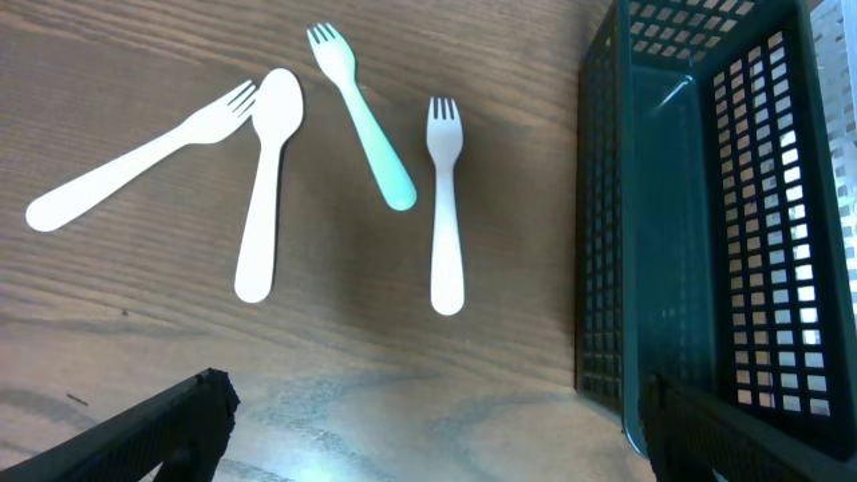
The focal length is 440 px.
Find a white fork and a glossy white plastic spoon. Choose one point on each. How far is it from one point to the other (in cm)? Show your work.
White fork: at (445, 133), depth: about 31.5 cm
Glossy white plastic spoon: at (277, 111), depth: about 30.3 cm
Difference across the image: about 11.8 cm
Depth difference = 31.5 - 30.3 = 1.2 cm
Straight-line distance = sqrt(difference across the image^2 + depth difference^2) = sqrt(11.8^2 + 1.2^2) = 11.9 cm
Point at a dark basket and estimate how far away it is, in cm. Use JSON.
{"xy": [713, 296], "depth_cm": 31.0}
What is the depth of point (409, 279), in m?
0.290
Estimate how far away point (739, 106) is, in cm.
30.8
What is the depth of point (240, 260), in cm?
28.0
